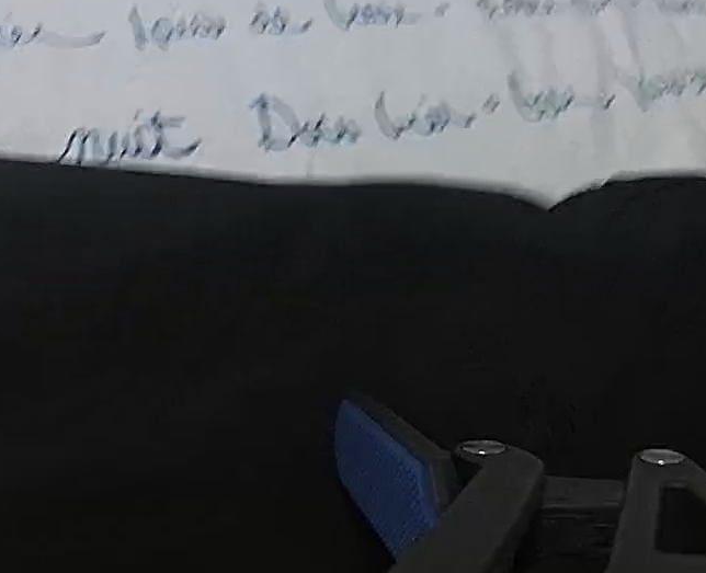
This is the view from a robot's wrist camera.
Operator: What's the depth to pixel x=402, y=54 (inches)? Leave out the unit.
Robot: 12.4
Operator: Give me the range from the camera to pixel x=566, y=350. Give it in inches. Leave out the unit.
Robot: 7.6
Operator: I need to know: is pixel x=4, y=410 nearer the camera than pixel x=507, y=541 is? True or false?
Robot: false
